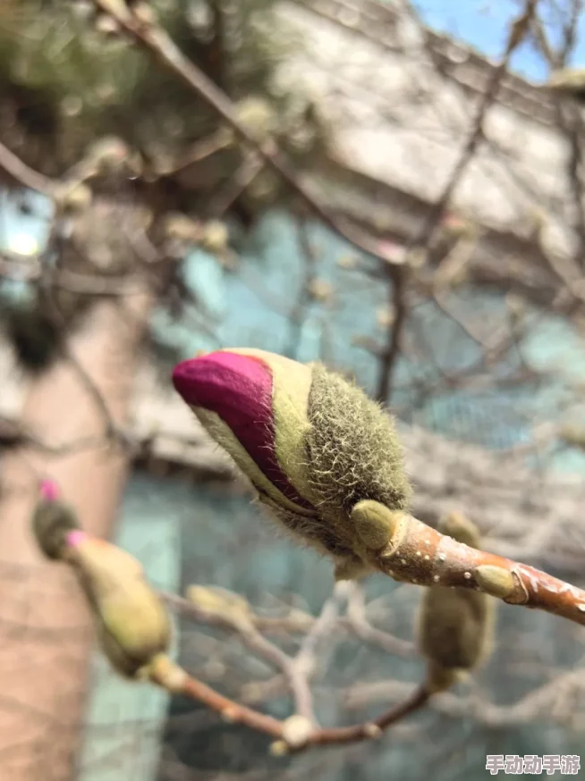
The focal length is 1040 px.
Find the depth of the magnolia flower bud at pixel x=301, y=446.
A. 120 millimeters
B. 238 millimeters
A
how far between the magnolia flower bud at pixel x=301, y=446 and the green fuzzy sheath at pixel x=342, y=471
6 millimeters
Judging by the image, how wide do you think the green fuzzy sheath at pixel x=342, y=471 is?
17 millimeters
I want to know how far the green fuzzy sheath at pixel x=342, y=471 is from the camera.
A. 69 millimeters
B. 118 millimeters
B
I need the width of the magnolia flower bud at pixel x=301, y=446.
17 millimeters
